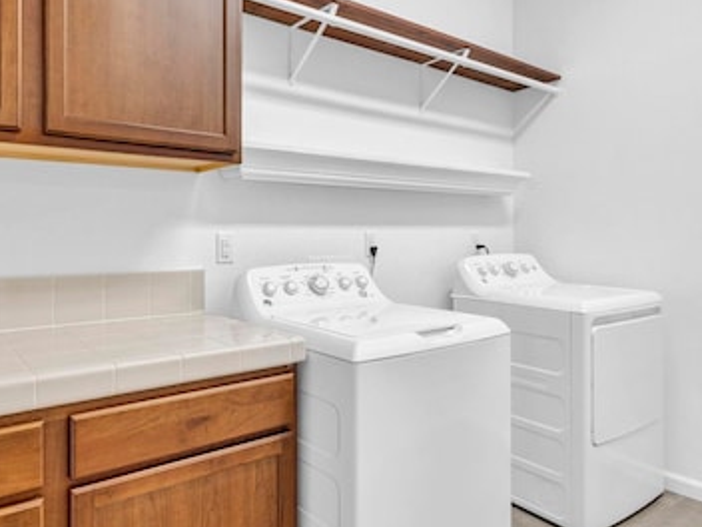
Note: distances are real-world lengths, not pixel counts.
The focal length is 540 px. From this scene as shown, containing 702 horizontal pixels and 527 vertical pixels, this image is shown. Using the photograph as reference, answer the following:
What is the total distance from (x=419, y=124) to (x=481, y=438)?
1.60 meters

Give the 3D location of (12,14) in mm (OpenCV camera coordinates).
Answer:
(-789, -579, 1170)

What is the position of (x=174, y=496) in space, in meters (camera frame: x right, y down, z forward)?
(-0.41, 0.53, 1.22)

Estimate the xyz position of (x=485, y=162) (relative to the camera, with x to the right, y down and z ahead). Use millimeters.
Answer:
(715, -556, 3082)

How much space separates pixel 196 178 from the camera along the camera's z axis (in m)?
1.87

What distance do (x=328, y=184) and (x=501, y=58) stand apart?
1.15m

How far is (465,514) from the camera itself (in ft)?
5.26

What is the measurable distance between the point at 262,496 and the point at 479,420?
0.66 m

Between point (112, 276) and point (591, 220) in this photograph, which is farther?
point (591, 220)

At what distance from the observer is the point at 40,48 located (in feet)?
4.00

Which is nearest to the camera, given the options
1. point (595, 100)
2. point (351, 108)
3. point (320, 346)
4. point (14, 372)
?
point (14, 372)

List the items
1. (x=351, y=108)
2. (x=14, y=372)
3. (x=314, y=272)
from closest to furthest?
(x=14, y=372)
(x=314, y=272)
(x=351, y=108)

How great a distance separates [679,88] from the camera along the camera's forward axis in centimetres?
263

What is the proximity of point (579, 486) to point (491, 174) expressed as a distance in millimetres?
1440

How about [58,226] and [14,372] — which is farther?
[58,226]

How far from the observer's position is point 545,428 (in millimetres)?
2339

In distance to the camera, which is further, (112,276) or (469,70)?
(469,70)

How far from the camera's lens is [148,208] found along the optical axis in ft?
5.77

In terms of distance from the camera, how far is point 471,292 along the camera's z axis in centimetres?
258

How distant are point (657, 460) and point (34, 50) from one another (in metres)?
2.85

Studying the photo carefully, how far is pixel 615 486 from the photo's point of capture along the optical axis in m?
2.35

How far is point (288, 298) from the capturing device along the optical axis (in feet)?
6.16

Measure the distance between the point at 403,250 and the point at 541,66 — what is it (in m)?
1.40
